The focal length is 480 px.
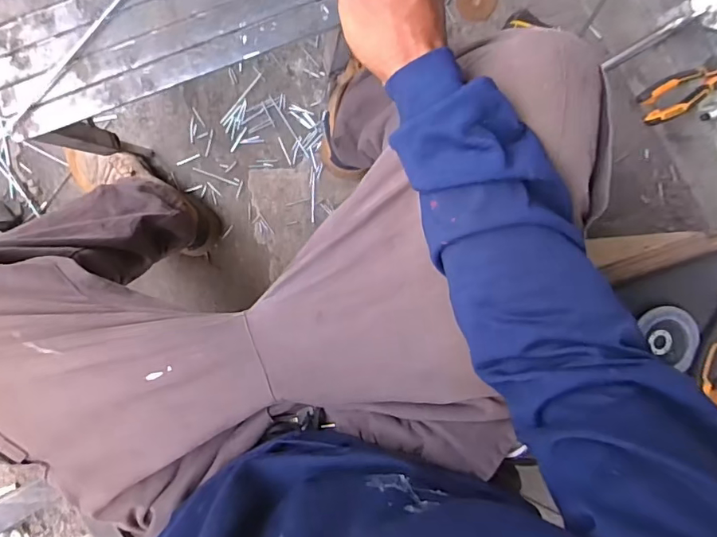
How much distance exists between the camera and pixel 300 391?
0.398 m

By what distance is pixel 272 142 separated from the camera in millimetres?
813

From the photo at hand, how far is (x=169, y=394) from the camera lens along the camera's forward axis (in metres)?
0.389

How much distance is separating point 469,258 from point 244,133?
57.5 centimetres

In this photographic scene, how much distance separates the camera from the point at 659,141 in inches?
34.96

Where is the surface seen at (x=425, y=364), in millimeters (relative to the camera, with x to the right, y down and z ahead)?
(51, 79, 413)

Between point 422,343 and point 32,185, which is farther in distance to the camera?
point 32,185

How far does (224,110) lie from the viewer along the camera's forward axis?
2.602 ft

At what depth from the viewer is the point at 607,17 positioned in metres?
0.825

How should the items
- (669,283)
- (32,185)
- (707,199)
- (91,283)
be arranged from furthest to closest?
(707,199)
(32,185)
(669,283)
(91,283)

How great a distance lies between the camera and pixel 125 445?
389 millimetres

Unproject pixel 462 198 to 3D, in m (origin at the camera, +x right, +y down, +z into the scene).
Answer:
(0.065, -0.047, 0.335)

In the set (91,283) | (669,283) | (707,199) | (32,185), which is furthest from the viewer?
(707,199)

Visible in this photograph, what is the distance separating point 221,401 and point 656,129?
842 millimetres

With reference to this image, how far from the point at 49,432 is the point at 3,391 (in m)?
0.052

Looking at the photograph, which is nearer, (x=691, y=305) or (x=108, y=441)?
(x=108, y=441)

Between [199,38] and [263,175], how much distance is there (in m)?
0.407

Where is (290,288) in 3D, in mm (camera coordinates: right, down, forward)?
(-62, 17, 417)

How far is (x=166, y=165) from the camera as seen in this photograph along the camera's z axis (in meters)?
0.791

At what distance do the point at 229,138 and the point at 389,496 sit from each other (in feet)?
2.117

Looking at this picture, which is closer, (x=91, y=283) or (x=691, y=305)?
(x=91, y=283)

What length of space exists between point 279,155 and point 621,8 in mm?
557

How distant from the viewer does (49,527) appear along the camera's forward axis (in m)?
0.844
